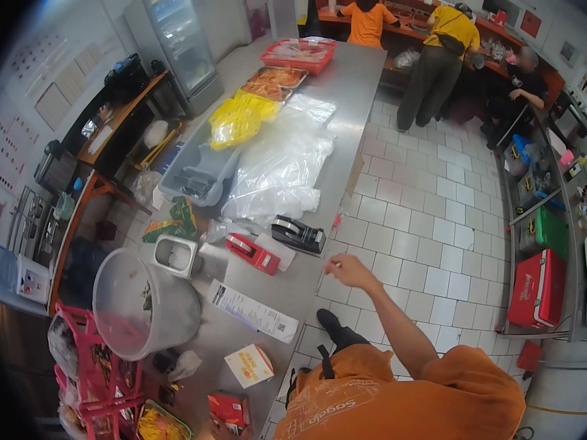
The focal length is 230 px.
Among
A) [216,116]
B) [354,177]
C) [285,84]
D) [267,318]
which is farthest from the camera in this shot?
[354,177]

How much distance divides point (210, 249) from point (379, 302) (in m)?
0.558

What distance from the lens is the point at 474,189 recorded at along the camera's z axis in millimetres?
1549

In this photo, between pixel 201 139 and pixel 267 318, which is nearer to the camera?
pixel 267 318

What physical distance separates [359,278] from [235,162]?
1.909ft

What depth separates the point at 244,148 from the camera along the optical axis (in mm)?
820

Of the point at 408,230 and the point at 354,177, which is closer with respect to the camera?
the point at 354,177

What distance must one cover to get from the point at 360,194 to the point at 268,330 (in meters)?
1.314

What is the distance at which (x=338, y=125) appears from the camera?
0.884 m

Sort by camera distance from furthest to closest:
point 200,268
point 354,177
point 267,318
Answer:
point 354,177 > point 200,268 > point 267,318

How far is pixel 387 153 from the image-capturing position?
1.753m

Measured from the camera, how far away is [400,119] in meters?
1.802

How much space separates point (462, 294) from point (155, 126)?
319.7 cm

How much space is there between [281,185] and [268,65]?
82.0 cm

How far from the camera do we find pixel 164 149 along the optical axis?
2.054m

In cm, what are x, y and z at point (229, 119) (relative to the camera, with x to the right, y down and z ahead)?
(-25.9, -39.0, 79.7)

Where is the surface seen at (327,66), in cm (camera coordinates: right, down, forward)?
(17.5, -89.1, 108.0)

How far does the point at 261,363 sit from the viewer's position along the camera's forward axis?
1.739 feet

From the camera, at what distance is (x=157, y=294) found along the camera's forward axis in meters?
0.430

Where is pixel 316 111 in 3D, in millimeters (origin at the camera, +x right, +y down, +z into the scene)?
(96, -480, 916)

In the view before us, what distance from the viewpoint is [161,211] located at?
171.4 cm

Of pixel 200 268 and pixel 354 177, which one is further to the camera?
pixel 354 177

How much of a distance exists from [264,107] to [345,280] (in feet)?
2.365
